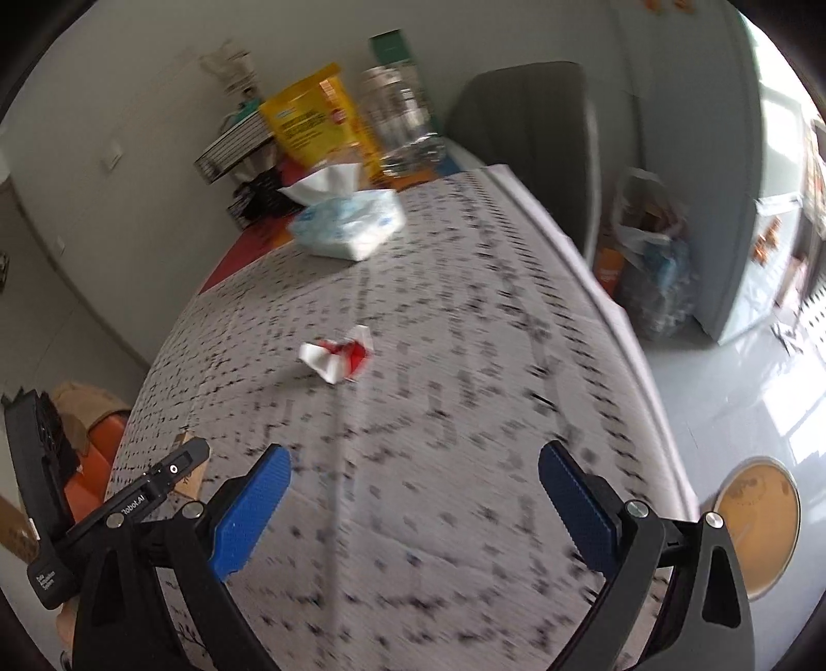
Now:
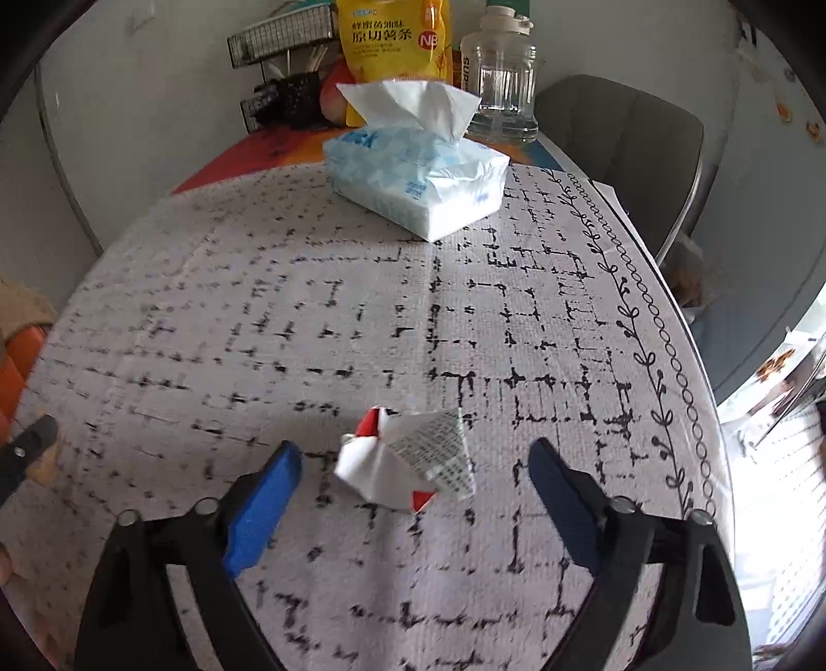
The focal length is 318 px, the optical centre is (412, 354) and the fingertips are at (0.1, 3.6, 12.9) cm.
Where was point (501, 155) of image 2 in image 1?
[388, 190]
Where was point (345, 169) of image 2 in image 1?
[304, 238]
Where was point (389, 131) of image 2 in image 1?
[320, 205]
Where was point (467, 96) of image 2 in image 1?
[348, 166]
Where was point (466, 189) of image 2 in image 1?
[368, 222]
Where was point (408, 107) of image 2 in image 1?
[321, 188]
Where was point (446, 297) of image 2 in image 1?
[369, 285]
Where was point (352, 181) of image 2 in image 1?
[310, 244]
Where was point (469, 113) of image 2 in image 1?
[353, 177]
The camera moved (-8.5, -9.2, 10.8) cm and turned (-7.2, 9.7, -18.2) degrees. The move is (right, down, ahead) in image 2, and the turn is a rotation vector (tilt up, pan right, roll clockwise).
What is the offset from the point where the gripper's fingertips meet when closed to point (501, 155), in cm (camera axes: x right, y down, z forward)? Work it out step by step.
In image 1: (388, 190)
Lens distortion: too large to triangulate
Depth ~ 20.1 cm
Right of the camera ~ 6.8 cm
Down from the camera ~ -15.2 cm
From the fingertips = (right, down, depth) - fingertips = (6.8, -15.2, 20.1) - (0.1, 3.6, 12.9) = (6.7, -18.8, 7.2) cm
Would the fingertips close on that exact spot? no
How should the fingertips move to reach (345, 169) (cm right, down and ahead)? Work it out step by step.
In image 1: (304, 238)
Lens distortion: significant, but it mostly cancels in the depth
Corrected for the turn = (304, 238) rotated by (7.2, -9.7, 18.2) degrees = (287, 139)
Shift in x = 287 - 345 = -58 px
Pixels from centre = 287 - 412 = -125 px
Depth = (focal length * move right - pixels from centre * move ahead) / shift = (318 * (-8.5) - (-125) * 10.8) / (-58) = (-2703 - (-1350)) / (-58) = -1353 / (-58) = 23.3 cm
Right of the camera ~ -5.8 cm
Down from the camera ~ -15.7 cm
From the fingertips = (right, down, depth) - fingertips = (-5.8, -15.7, 23.3) - (0.1, 3.6, 12.9) = (-5.9, -19.3, 10.4) cm
Would the fingertips close on that exact spot? no
